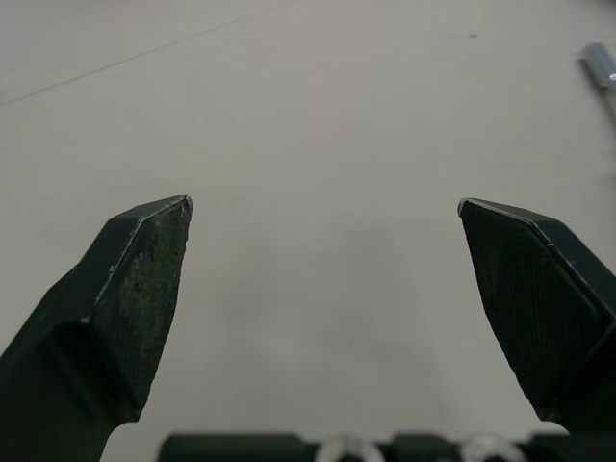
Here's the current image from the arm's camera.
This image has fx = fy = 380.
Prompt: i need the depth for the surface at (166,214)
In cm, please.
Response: 8 cm

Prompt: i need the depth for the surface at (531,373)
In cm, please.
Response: 7 cm

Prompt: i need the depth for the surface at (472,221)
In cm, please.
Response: 9 cm

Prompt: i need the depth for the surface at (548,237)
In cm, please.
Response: 7 cm

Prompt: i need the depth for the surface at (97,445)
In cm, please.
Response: 6 cm

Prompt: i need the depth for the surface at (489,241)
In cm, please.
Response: 8 cm

